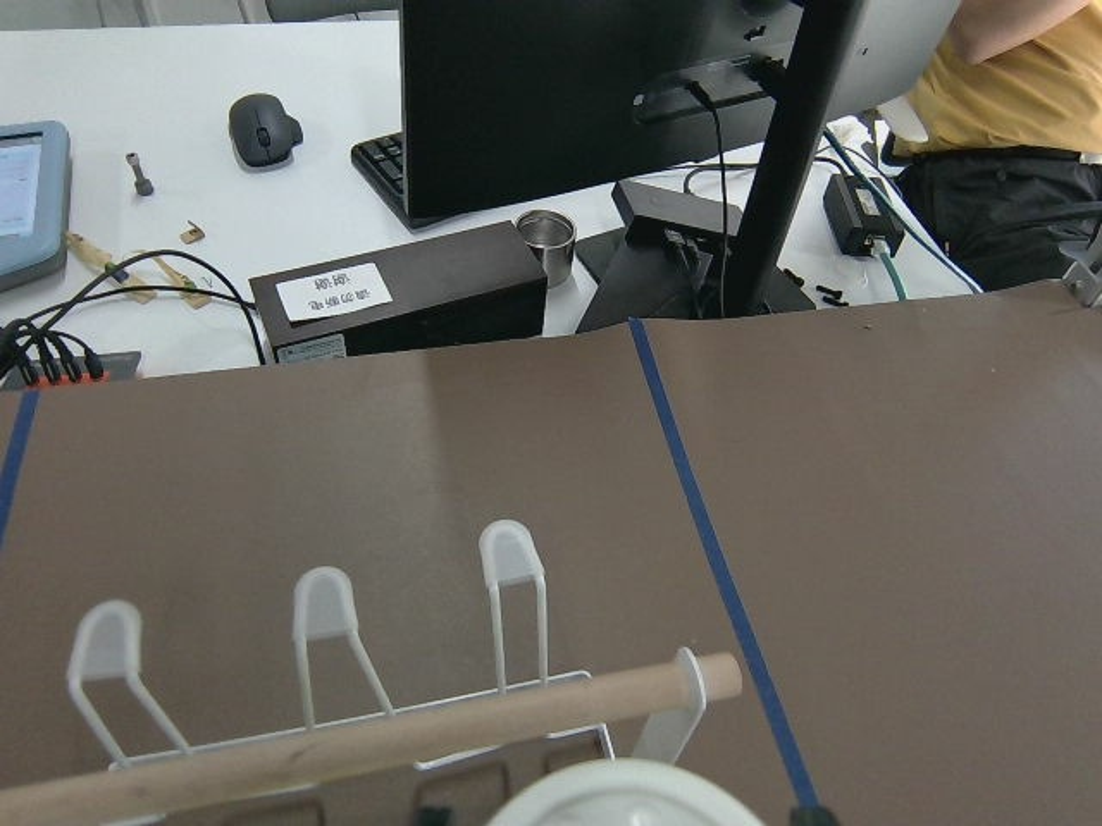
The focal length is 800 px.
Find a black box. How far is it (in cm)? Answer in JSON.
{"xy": [465, 288], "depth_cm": 64.4}
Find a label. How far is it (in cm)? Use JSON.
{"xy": [331, 293], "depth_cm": 62.9}
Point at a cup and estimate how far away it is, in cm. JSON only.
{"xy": [548, 233], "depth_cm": 73.5}
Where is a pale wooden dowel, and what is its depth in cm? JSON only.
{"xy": [197, 782], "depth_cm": 21.1}
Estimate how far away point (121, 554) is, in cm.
43.8
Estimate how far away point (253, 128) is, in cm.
82.5
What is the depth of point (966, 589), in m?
0.469
